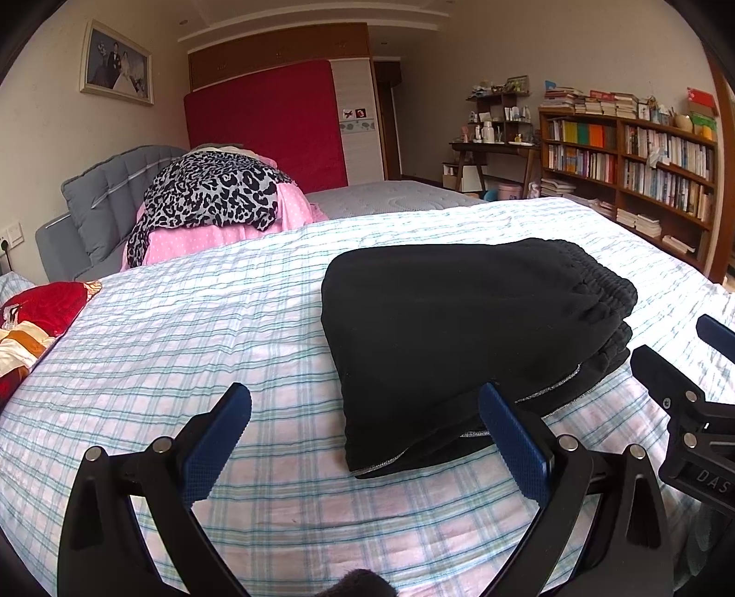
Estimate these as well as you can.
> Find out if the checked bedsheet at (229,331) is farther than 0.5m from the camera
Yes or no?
no
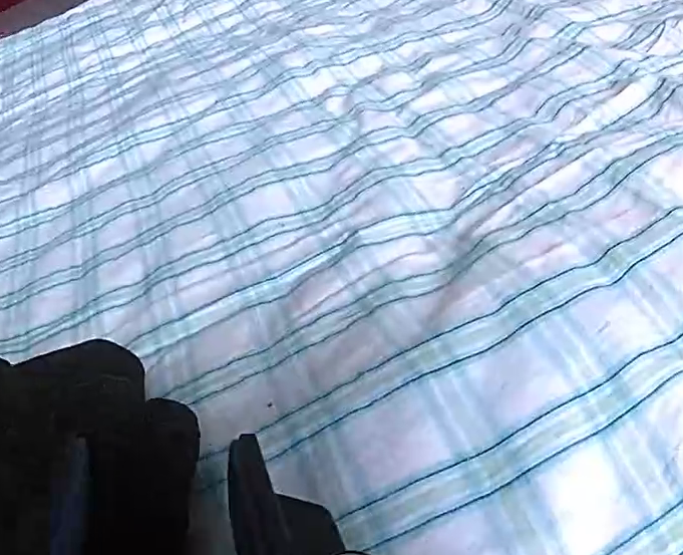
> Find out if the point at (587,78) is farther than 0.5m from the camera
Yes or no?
no
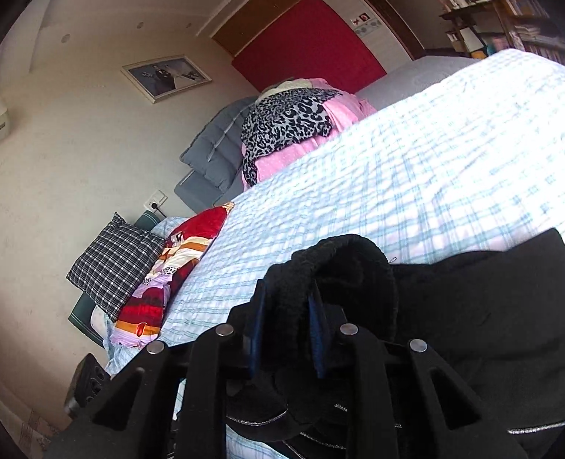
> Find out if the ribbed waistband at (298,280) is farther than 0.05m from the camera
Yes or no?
yes
